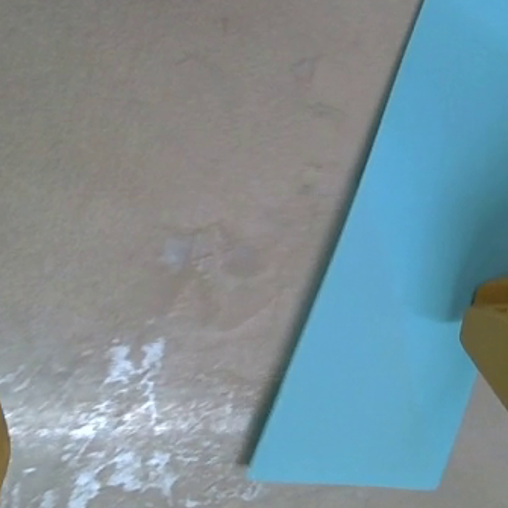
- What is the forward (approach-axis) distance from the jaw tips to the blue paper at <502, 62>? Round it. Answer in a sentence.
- The axial distance from the jaws to the blue paper at <502, 62> is 6 in.
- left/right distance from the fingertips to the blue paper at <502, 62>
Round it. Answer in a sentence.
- The arm's lateral step to align the jaws with the blue paper at <502, 62> is 3 in right.
